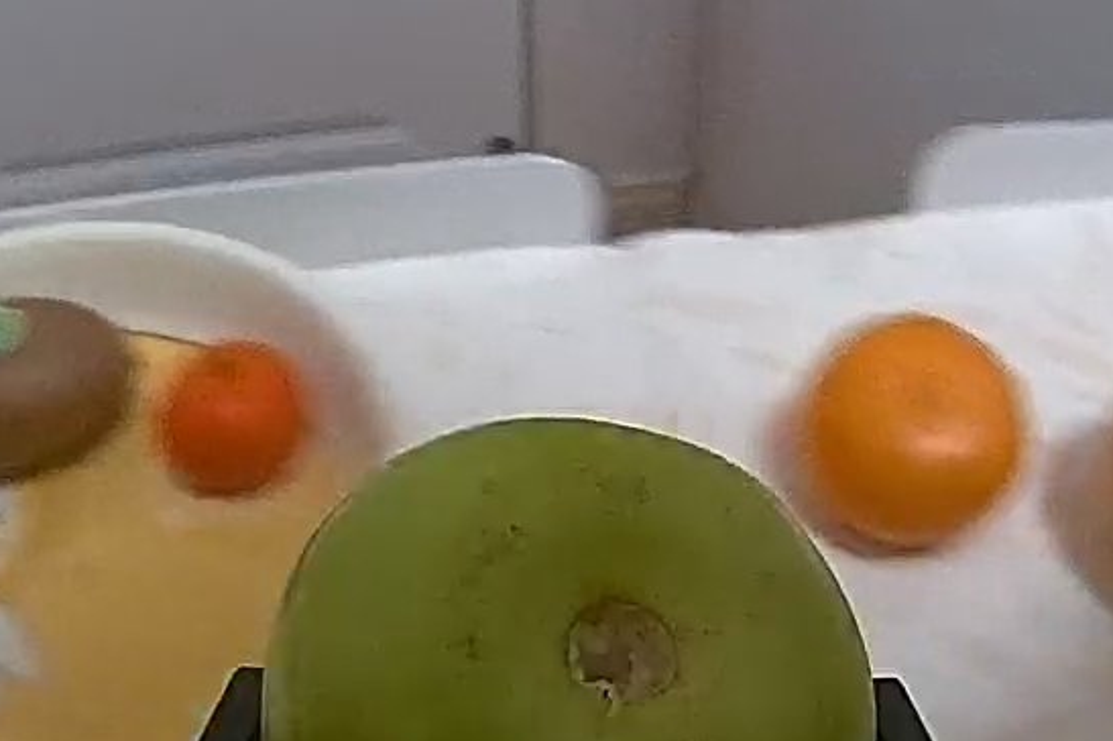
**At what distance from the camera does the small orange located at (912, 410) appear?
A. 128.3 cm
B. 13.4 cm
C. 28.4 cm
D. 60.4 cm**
C.

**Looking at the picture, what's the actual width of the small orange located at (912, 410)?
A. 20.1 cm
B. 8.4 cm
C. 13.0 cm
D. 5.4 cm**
D.

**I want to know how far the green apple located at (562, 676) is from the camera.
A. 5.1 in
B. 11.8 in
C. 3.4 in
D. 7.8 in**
C.

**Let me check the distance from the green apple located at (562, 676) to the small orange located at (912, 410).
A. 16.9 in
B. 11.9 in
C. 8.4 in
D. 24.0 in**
C.

